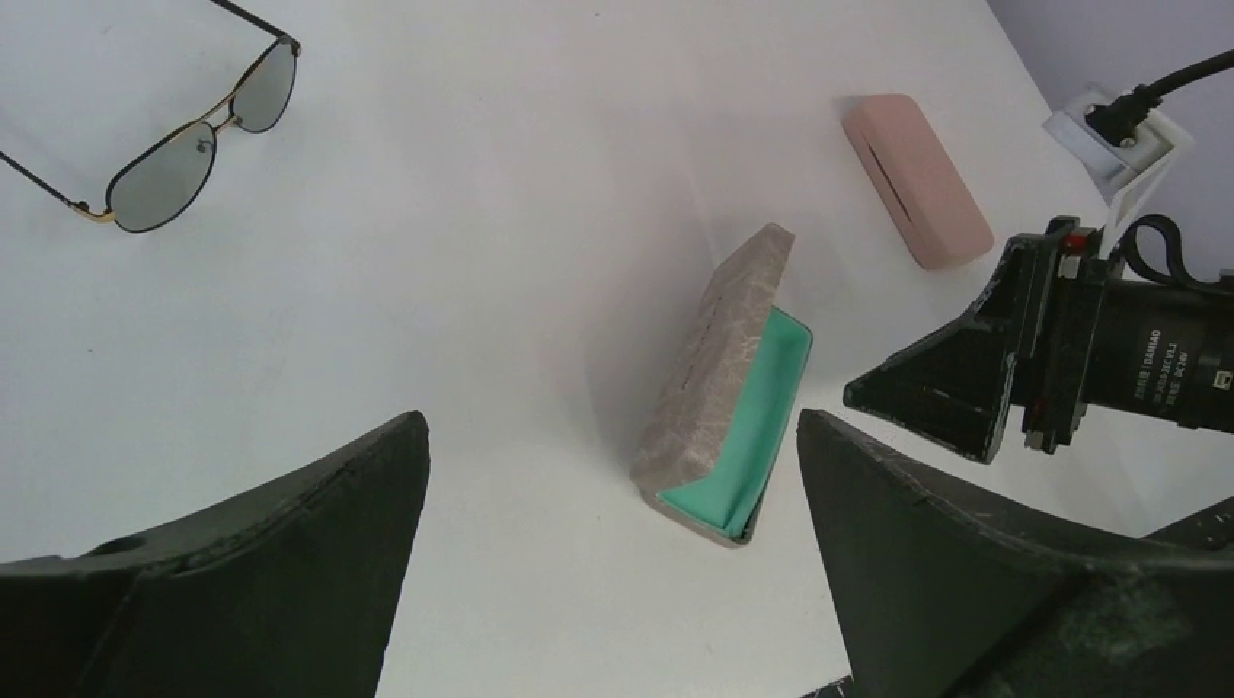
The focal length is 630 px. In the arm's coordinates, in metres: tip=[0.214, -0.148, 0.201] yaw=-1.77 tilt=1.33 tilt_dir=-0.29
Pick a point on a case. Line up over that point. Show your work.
Case: at (728, 387)
Spot straight below the gripper: (484, 540)
Offset right in the image ≈ 0.098 m
Offset up in the image ≈ 0.066 m
Image right, in the arm's axes = (cos(yaw), sin(yaw)) = (cos(-1.77), sin(-1.77)) = (-0.198, -0.980)
Image up, in the arm's axes = (-sin(yaw), cos(yaw)) = (0.980, -0.198)
Move = offset right * image right + offset up * image up = 0.098 * (-0.198, -0.980) + 0.066 * (0.980, -0.198) = (0.045, -0.109) m
Target = tip + move = (0.214, -0.148) + (0.045, -0.109) = (0.259, -0.257) m
Distance to move = sqrt(0.045^2 + (-0.109)^2) = 0.118 m
Lined up to begin with (within 0.02 m)? 0.118 >= 0.02, so no
